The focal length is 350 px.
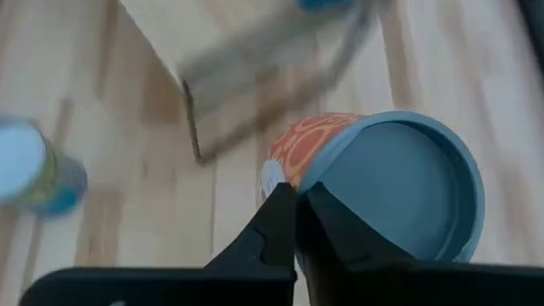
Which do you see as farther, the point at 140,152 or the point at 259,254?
the point at 140,152

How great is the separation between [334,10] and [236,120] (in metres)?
0.173

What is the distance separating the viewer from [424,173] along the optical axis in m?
0.130

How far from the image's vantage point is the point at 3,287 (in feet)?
1.042

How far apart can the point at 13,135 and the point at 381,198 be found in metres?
0.288

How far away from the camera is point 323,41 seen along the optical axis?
1.520ft

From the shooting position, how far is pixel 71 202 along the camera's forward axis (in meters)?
0.334

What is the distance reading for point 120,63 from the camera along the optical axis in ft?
1.345

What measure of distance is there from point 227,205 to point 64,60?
0.863 feet

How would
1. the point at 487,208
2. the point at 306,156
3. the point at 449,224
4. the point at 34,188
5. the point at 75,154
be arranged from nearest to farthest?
the point at 306,156
the point at 449,224
the point at 34,188
the point at 75,154
the point at 487,208

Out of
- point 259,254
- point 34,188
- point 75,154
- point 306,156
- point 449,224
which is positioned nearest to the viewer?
point 259,254

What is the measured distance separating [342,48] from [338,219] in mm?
423

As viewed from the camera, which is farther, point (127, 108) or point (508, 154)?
point (508, 154)

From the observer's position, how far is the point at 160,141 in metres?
0.386

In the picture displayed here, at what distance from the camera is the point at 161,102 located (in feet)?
1.318

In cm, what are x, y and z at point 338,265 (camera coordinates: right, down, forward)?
(1.2, 2.0, 6.3)

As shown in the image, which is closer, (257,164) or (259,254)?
(259,254)

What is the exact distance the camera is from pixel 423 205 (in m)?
0.130

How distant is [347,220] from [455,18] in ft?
1.794

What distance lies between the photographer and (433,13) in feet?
1.668

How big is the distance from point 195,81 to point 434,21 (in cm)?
41.2

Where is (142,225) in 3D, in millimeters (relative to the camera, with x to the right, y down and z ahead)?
(-133, 74, 354)

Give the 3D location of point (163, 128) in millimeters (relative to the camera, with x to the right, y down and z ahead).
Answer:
(-125, -28, 392)
